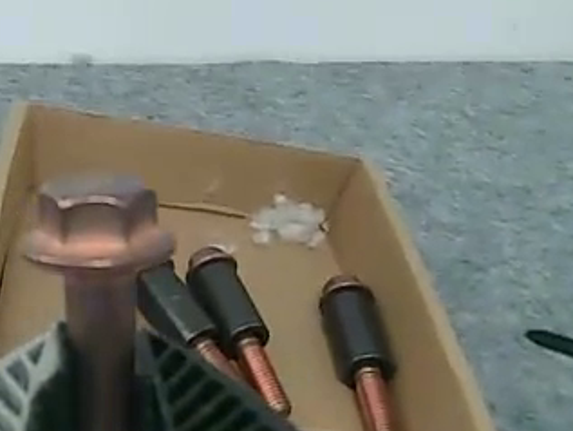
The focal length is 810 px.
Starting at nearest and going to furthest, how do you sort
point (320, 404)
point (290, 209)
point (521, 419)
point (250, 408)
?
point (250, 408), point (320, 404), point (521, 419), point (290, 209)

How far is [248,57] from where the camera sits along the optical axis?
514mm

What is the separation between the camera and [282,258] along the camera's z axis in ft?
1.134

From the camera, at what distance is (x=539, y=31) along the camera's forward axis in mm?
629

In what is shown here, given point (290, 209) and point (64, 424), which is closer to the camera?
point (64, 424)

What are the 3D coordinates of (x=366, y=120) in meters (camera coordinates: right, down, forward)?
(0.045, -0.055, 0.487)

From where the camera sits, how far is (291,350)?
301 mm

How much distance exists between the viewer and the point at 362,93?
0.519m

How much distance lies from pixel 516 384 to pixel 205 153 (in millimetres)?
153

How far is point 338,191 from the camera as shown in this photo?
14.32 inches

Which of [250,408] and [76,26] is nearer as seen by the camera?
[250,408]

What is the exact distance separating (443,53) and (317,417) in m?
0.376

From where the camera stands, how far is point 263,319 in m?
0.290

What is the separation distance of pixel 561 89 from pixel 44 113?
40.3 cm

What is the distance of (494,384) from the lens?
1.056 feet

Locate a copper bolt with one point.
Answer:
(96, 359)

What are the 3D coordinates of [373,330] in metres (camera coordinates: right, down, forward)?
(0.031, 0.041, 0.298)

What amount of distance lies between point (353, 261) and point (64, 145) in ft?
0.424
